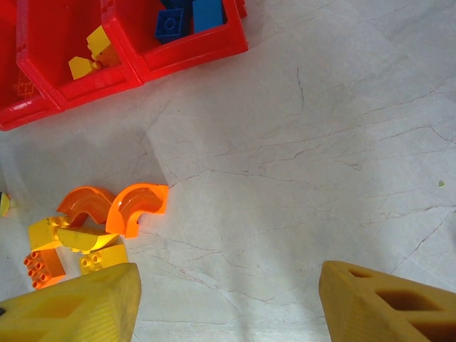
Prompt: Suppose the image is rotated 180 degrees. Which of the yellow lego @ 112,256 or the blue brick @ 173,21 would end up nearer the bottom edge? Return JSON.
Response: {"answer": "the blue brick"}

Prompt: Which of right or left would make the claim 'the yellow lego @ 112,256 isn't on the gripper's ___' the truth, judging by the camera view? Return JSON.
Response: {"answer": "right"}

